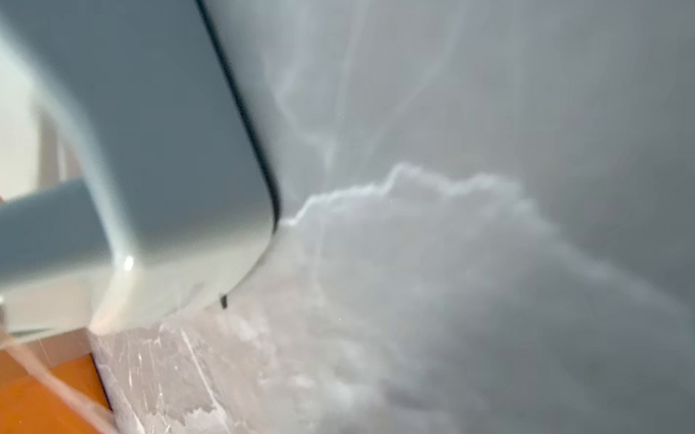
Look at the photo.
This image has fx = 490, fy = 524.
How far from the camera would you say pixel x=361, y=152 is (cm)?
6.4

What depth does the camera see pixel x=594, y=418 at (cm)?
4.9

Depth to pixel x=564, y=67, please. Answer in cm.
4.5

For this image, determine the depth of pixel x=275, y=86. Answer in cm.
7.4

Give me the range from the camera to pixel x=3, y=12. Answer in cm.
6.5

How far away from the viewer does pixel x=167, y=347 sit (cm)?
14.2

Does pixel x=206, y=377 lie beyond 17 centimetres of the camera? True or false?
False

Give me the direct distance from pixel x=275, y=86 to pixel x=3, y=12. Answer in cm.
3.8

